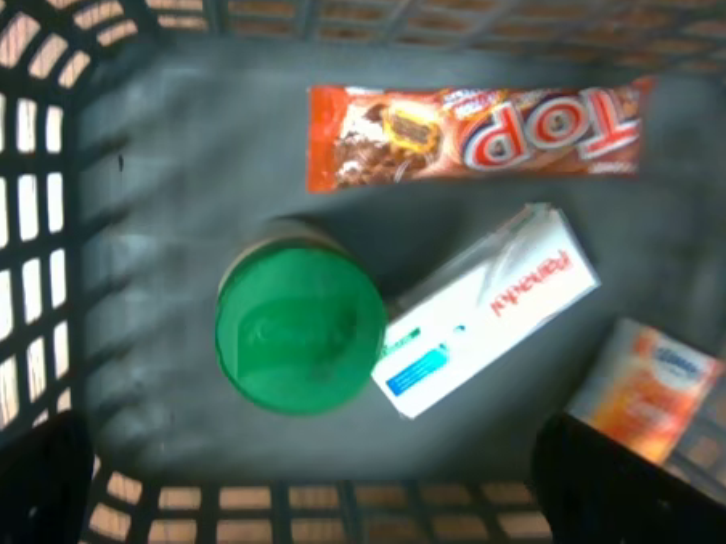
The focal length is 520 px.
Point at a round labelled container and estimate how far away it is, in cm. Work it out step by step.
Pixel: (299, 305)
Edge pixels: (236, 386), (357, 265)
Size in the image = sqrt((357 - 236)**2 + (386 - 265)**2) = 171 px
Actual size ~ 6.4 cm
Distance from the camera = focal length * actual size / size in the image = 520 * 6.4 / 171 = 19.5 cm
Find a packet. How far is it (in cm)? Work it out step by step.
Pixel: (450, 133)
Edge pixels: (311, 139), (640, 131)
Size in the image = sqrt((640 - 311)**2 + (139 - 131)**2) = 329 px
Actual size ~ 17.1 cm
Distance from the camera = focal length * actual size / size in the image = 520 * 17.1 / 329 = 27.0 cm
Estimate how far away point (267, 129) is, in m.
0.260
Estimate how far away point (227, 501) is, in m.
0.278
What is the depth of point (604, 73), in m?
0.261
